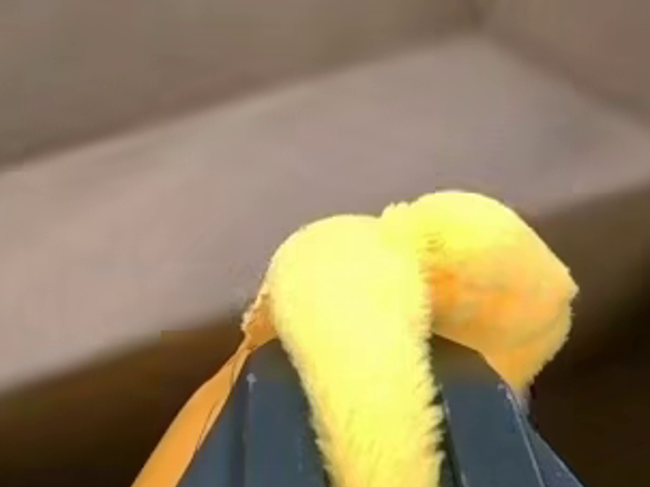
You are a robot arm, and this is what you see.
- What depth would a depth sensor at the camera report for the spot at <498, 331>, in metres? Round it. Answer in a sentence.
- The z-distance from the camera to the spot at <498, 331> is 0.09 m.
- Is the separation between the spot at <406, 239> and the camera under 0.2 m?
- Yes.
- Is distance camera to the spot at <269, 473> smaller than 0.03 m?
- No.
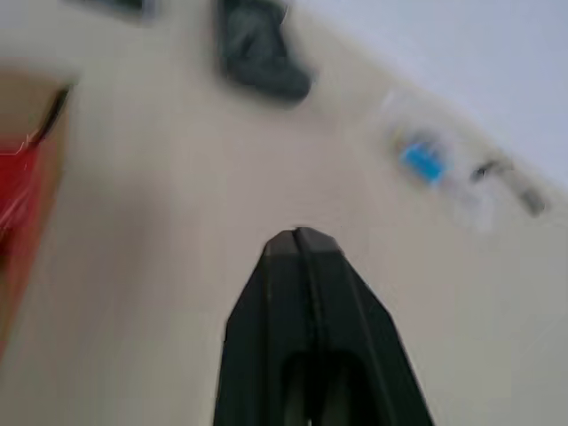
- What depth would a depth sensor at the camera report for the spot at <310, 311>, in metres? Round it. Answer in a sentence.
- The z-distance from the camera to the spot at <310, 311> is 0.06 m.
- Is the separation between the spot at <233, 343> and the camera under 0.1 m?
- Yes.
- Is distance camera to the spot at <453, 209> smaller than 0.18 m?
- No.
